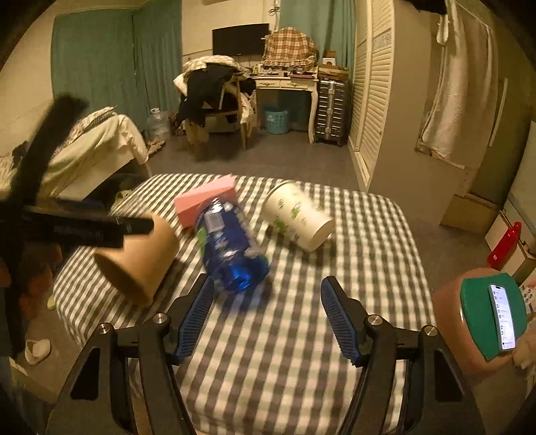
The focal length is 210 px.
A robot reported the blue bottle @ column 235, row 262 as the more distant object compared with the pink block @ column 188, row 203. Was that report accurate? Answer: No
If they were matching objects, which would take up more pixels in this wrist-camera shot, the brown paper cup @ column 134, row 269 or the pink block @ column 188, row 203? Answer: The brown paper cup
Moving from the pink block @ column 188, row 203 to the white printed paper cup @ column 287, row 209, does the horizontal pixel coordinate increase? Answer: Yes
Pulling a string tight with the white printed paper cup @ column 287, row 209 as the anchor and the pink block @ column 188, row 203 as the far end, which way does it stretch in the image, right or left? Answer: Left
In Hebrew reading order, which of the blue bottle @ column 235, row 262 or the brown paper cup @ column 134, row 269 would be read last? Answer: The brown paper cup
